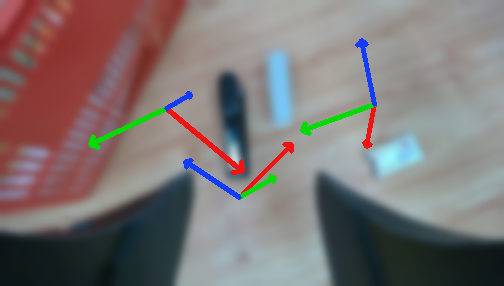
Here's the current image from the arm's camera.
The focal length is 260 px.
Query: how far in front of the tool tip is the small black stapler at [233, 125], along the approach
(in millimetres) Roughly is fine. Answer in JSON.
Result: {"answer_mm": 163}
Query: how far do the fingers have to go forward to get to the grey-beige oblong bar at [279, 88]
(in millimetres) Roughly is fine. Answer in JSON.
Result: {"answer_mm": 212}
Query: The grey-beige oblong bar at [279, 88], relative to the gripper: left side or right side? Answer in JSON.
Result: {"answer": "right"}
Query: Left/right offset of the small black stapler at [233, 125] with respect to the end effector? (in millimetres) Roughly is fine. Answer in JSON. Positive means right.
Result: {"right_mm": -31}
